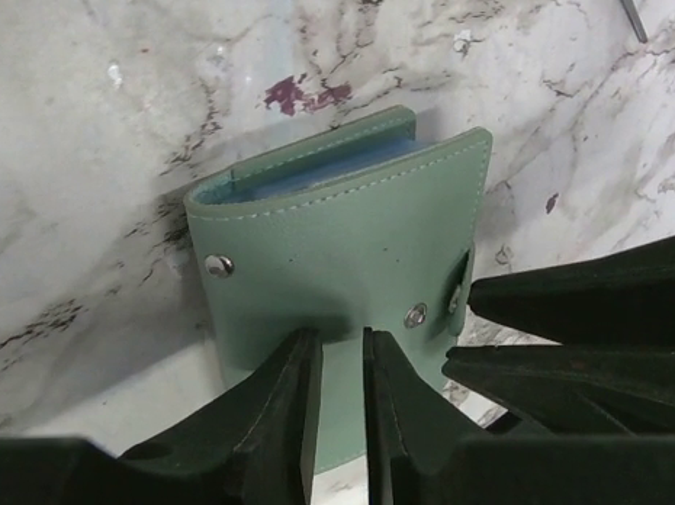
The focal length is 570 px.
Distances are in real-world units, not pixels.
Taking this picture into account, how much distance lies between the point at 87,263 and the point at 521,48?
0.146 meters

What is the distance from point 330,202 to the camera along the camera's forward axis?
0.130m

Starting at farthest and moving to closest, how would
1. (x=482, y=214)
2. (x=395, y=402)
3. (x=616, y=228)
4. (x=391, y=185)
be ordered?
1. (x=616, y=228)
2. (x=482, y=214)
3. (x=391, y=185)
4. (x=395, y=402)

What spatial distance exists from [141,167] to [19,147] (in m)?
0.023

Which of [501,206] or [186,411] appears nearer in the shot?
[186,411]

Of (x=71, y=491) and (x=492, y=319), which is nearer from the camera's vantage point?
(x=71, y=491)

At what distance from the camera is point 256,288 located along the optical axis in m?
0.136

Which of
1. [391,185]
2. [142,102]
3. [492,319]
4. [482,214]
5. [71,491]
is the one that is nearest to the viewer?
[71,491]

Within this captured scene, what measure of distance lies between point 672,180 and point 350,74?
10.78 inches

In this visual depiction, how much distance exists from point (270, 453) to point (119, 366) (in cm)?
8.3

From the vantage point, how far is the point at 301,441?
0.326 feet

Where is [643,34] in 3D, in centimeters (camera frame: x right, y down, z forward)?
(12.5, -8.9, 22.7)

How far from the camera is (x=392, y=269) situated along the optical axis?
150 millimetres

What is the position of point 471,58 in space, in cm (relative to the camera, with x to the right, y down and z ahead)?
(4.0, -5.8, 17.1)

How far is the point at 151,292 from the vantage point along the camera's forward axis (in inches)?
5.39

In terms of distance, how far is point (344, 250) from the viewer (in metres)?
0.139

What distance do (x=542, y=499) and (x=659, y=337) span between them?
0.161m

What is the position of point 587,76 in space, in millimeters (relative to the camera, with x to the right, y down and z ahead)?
(97, -69, 218)

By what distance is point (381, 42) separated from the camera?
14.7 centimetres

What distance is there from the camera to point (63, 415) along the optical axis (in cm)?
13.6

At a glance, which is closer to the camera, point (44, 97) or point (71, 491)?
point (71, 491)

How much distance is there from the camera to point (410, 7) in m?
0.147

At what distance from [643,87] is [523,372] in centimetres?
17.1
